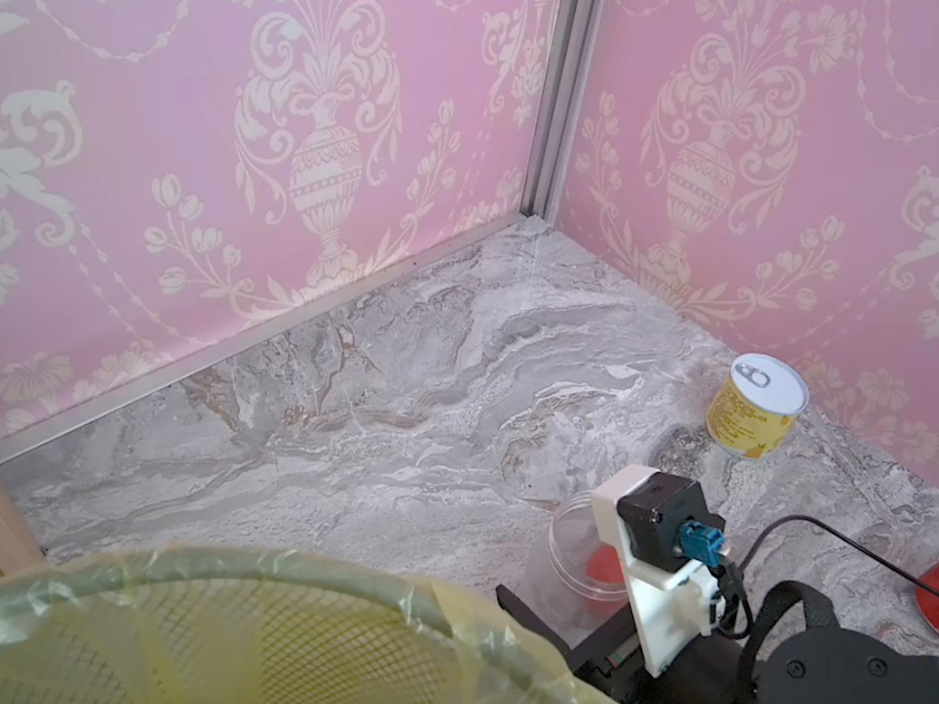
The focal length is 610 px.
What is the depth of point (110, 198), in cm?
44.6
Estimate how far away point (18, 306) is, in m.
0.441
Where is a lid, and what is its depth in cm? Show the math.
Pixel: (770, 383)
Endpoints: (732, 365), (807, 402)
Size in the image = √((807 - 732)² + (402 - 365)²) = 84 px
Real size ≈ 7.5 cm
Distance from the camera = focal length × real size / size in the image = 610 × 7.5 / 84 = 54.5 cm
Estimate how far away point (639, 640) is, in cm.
30.7
